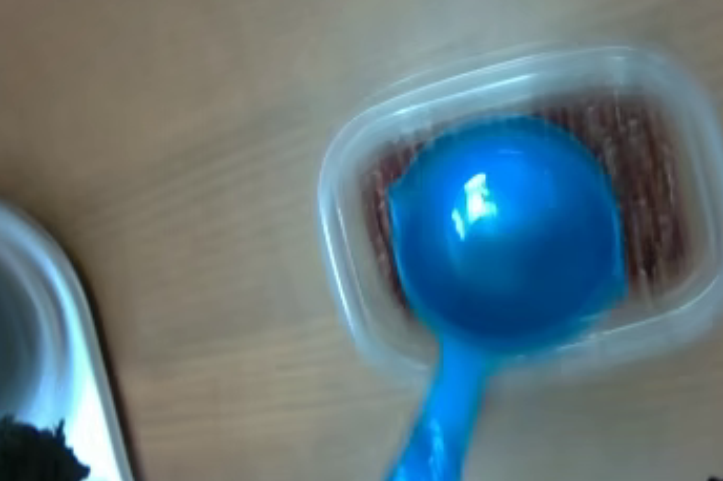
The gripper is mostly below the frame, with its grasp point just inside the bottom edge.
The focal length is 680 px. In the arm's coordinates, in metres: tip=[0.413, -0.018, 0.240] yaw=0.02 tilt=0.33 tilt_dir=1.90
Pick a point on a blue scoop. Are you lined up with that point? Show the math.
Blue scoop: pixel (505, 213)
Where the gripper would land: (454, 247)
Error right in the picture ~ 0.020 m
Error up in the picture ~ 0.015 m
Picture right, in the arm's axes = (cos(yaw), sin(yaw)) = (cos(0.02), sin(0.02)) = (1.000, 0.020)
Picture up, in the arm's axes = (-sin(yaw), cos(yaw)) = (-0.020, 1.000)
Move = error right * picture right + error up * picture up = 0.020 * (1.000, 0.020) + 0.015 * (-0.020, 1.000) = (0.020, 0.015) m
New position = tip + move = (0.413, -0.018) + (0.020, 0.015) = (0.433, -0.003) m
Distance to move = sqrt(0.020**2 + 0.015**2) = 0.025 m
Lined up (within 0.02 m)? 0.025 >= 0.02, so no
